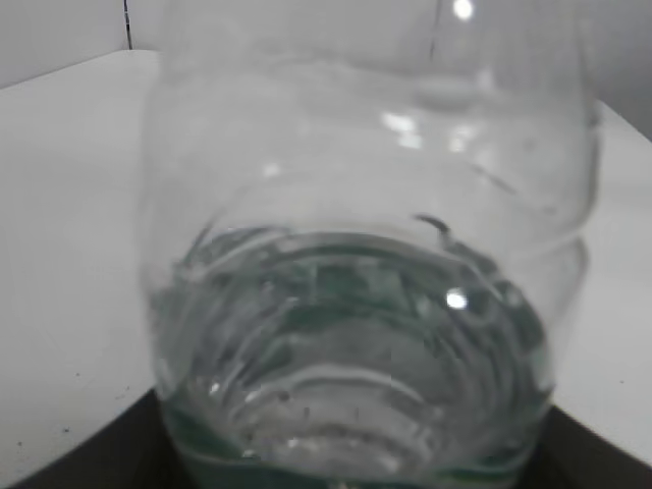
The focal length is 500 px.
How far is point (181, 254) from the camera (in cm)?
25.0
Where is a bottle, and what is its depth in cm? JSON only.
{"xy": [370, 185], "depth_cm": 33.5}
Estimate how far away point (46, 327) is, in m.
0.199
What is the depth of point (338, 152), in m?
0.377
